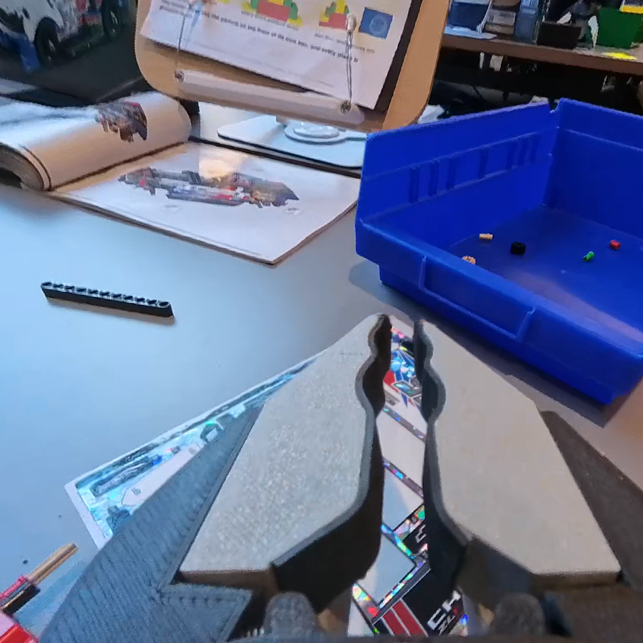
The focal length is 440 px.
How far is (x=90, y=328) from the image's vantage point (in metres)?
0.304

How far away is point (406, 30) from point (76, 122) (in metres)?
0.333

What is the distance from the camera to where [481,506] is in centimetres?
6.7

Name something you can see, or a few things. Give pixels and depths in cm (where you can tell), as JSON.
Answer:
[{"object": "blue bin", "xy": [446, 238]}, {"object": "shiny sticker sheet", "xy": [142, 479], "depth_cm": 21.0}]

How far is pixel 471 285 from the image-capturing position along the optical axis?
0.254 meters

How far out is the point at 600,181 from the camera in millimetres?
422

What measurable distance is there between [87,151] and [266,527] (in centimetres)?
50.3

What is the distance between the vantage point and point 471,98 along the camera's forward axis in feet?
5.436

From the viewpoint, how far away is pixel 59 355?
0.283 meters

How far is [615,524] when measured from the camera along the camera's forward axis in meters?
0.060

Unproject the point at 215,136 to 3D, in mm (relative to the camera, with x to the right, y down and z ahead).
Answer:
(-124, -230, 637)

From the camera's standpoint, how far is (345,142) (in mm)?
632

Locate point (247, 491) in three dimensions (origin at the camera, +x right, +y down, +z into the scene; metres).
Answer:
(-0.012, 0.030, 0.077)
